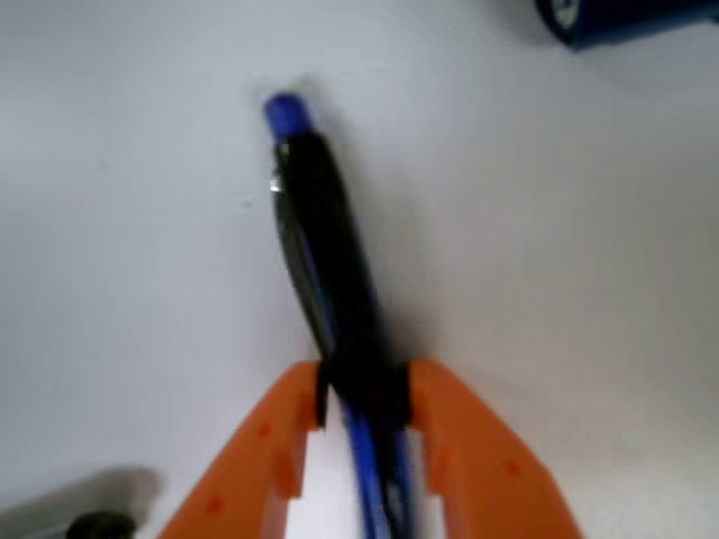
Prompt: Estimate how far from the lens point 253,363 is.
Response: About 13.2 centimetres from the camera.

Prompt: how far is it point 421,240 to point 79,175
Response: Approximately 11.8 centimetres.

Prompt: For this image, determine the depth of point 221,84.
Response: I'd say 11.9 centimetres.

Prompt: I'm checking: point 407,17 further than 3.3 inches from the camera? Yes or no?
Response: yes

